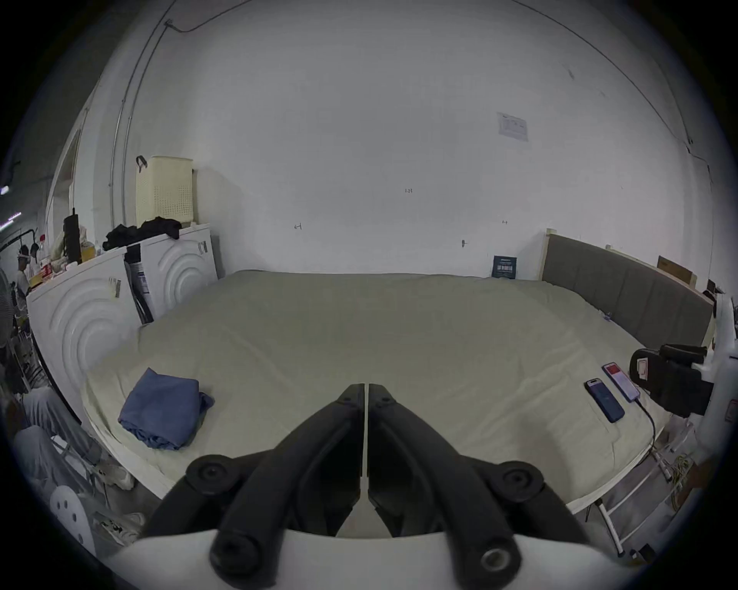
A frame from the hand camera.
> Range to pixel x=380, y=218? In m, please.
It's about 1.167 metres away.
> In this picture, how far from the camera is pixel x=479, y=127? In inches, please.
Looks like 35.8 inches.
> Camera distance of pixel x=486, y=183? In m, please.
About 1.039 metres from the camera.
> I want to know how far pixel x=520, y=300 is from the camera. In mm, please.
Somewhere near 824 millimetres.
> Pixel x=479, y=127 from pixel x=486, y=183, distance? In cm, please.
About 35.5 centimetres.
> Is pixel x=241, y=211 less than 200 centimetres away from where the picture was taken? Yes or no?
Yes.
